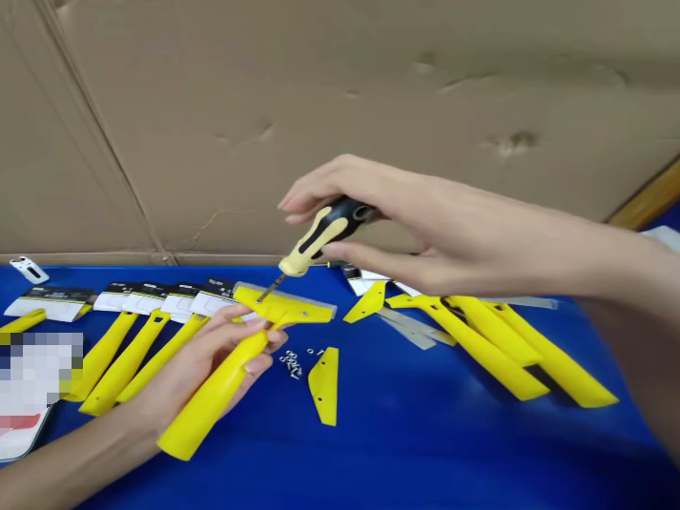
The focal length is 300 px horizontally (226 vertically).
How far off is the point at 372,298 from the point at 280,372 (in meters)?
0.175

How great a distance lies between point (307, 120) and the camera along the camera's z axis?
0.308 m

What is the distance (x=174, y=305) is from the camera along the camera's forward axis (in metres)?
0.347

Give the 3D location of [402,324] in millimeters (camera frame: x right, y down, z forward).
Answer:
(73, 116, 407)

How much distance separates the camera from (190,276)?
0.408 metres

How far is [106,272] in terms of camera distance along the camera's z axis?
1.370ft

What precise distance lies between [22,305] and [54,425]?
0.241m

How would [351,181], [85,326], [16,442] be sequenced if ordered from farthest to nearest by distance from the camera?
[85,326], [16,442], [351,181]

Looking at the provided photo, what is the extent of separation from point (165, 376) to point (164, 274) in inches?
9.86

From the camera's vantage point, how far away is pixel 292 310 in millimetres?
292

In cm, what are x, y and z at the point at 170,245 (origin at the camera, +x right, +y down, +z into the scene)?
(-26.4, -2.0, 42.6)

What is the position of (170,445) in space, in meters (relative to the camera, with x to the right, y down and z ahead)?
(-0.117, 0.179, 0.185)

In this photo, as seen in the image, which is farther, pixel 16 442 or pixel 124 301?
pixel 124 301

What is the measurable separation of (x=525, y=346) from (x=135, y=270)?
523mm

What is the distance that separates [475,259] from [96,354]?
388mm

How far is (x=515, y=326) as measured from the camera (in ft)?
1.307

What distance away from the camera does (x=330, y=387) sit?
31.3 centimetres

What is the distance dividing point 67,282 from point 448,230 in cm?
53.1

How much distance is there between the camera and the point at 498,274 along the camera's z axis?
6.45 inches

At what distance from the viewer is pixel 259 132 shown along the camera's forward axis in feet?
1.007

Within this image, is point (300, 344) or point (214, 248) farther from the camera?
point (214, 248)

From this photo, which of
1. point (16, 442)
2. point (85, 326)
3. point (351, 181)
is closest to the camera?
point (351, 181)

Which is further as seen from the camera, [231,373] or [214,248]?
[214,248]
